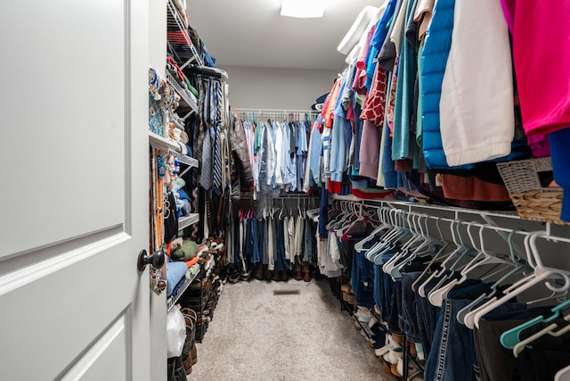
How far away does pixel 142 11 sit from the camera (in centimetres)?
72

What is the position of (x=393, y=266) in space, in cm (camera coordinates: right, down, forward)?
(55, 39, 131)

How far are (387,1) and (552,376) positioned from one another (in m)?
1.33

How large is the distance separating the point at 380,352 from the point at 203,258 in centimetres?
137

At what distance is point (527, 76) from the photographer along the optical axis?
1.65 ft

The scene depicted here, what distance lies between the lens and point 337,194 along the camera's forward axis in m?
2.41

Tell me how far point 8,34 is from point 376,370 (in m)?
2.07

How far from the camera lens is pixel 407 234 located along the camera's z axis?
5.18 ft

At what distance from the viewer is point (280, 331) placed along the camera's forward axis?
6.66 feet

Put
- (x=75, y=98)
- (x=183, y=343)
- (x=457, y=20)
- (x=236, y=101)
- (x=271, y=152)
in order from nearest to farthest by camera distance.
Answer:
1. (x=75, y=98)
2. (x=457, y=20)
3. (x=183, y=343)
4. (x=271, y=152)
5. (x=236, y=101)

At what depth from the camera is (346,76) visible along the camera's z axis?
158 centimetres

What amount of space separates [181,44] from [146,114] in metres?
1.11

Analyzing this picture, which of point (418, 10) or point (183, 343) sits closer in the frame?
point (418, 10)

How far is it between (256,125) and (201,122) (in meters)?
1.11

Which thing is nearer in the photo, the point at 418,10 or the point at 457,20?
the point at 457,20

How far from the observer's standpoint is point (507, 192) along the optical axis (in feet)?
2.83

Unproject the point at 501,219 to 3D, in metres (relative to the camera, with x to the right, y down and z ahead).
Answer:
(1.00, 0.14, 1.19)

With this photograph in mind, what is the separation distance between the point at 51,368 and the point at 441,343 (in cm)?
103

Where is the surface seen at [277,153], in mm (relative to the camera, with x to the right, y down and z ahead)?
(-85, -410, 2881)

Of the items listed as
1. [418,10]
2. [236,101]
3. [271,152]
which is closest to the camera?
[418,10]

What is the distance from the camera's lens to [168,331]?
1.27 m

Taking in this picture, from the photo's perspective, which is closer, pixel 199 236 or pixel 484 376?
pixel 484 376

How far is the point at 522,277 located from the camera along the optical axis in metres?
1.11
